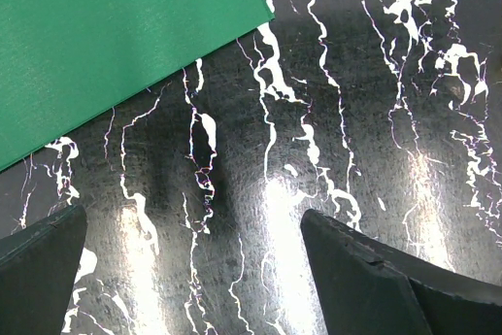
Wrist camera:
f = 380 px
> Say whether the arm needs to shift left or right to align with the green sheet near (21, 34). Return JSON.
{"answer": "left"}
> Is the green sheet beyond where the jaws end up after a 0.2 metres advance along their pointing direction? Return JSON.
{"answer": false}
